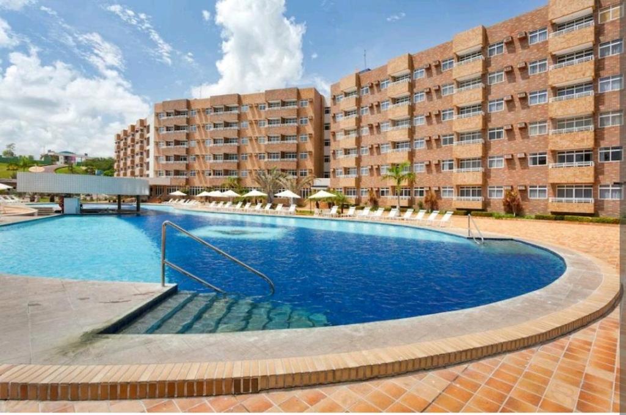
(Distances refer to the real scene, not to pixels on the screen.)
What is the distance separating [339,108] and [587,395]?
1831 inches

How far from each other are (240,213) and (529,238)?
82.1 feet

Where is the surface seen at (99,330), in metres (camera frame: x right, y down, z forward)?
(-2.72, 1.56, 4.01)

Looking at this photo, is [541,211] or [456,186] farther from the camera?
[456,186]

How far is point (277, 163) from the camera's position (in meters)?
52.5

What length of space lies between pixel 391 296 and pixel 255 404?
491cm

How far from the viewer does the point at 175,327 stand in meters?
4.79

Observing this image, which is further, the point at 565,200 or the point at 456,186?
the point at 456,186

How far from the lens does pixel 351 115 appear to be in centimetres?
4525

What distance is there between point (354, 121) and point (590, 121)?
83.0 ft

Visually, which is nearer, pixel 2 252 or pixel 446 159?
pixel 2 252

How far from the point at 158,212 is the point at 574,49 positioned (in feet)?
139

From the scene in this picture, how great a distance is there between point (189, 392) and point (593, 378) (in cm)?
397

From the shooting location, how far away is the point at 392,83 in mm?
39875

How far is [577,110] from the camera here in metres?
26.3

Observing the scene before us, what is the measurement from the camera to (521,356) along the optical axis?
3.67 meters

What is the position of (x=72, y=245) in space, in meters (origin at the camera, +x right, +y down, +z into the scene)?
(-10.15, 1.60, 13.30)

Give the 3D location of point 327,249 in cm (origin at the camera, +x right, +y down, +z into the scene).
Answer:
(62, 172, 1307)

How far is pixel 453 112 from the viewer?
114 ft

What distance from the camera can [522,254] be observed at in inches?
456

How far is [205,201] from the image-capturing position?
177ft

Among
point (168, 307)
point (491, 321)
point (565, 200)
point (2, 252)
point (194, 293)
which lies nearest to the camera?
point (491, 321)

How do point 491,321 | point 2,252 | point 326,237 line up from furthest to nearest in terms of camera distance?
point 326,237 → point 2,252 → point 491,321
